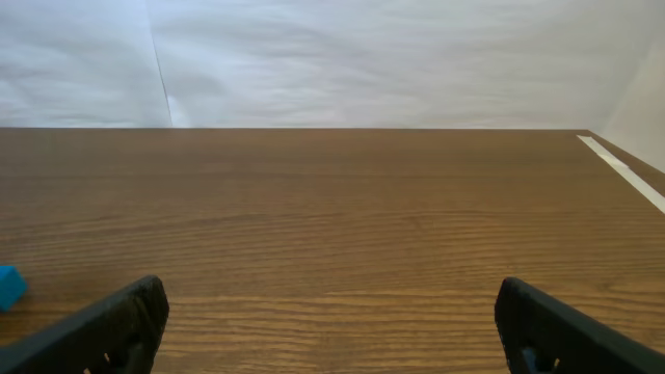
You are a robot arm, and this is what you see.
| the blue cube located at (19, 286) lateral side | Left. |
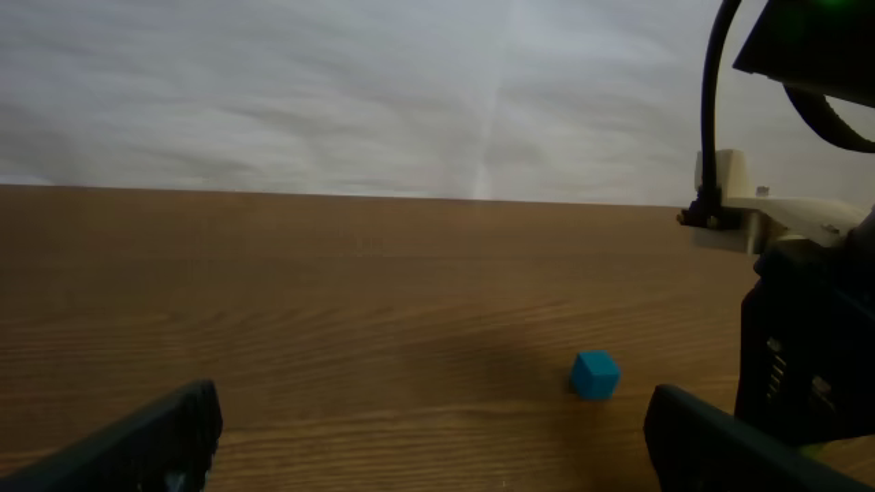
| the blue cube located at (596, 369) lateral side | Right. |
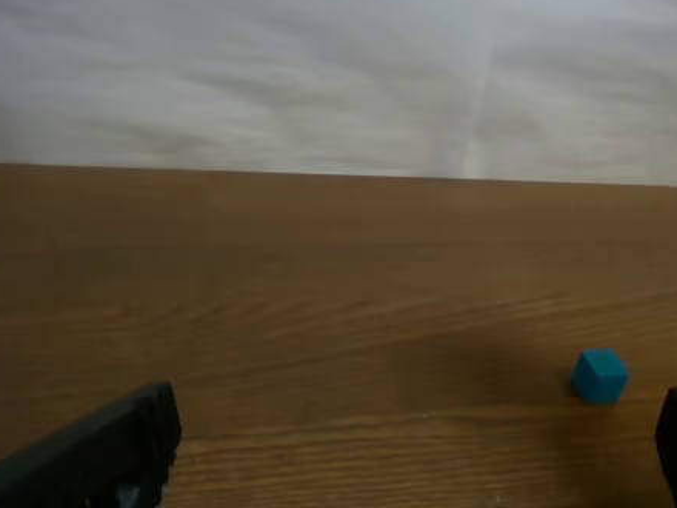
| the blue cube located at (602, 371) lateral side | Right. |
